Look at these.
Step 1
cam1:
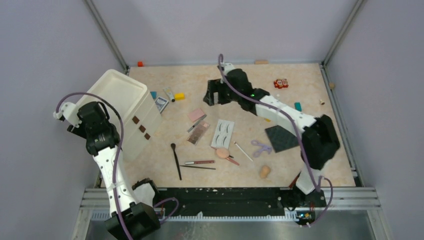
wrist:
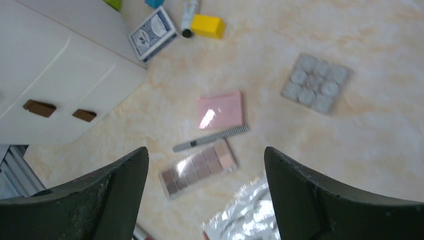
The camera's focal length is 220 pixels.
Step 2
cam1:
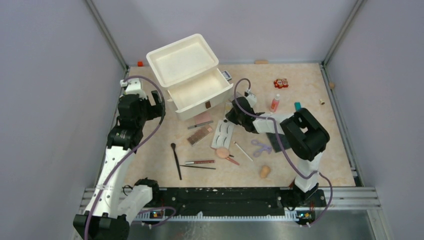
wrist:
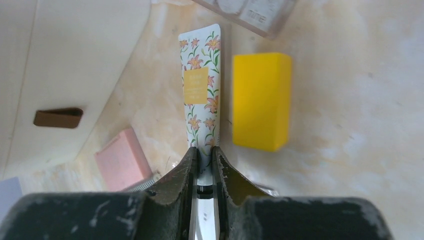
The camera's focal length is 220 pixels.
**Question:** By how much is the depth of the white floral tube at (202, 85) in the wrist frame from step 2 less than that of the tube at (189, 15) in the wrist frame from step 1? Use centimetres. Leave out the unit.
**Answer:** 22.9

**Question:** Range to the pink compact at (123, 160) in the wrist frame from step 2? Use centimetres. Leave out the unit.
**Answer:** 21.9

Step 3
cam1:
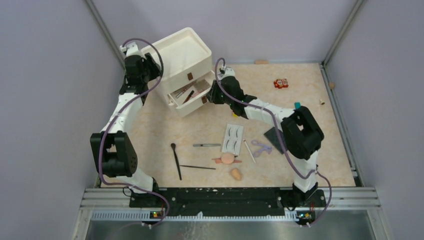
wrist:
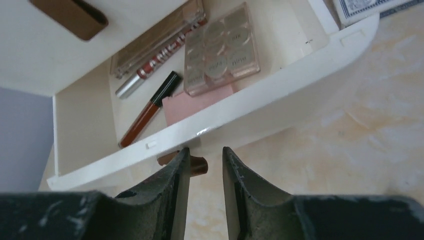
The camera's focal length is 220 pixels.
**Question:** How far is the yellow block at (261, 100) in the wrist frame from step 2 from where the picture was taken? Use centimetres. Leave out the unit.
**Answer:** 11.1

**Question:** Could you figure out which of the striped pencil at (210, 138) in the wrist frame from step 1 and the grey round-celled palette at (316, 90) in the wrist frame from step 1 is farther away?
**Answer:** striped pencil

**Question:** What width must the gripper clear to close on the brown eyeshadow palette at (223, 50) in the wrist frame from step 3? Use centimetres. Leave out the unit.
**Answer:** 6.5

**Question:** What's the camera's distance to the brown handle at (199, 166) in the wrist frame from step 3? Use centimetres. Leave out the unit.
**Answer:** 16.4

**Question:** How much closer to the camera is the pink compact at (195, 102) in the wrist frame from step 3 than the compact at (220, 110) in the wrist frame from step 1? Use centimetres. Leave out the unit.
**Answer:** 14.0

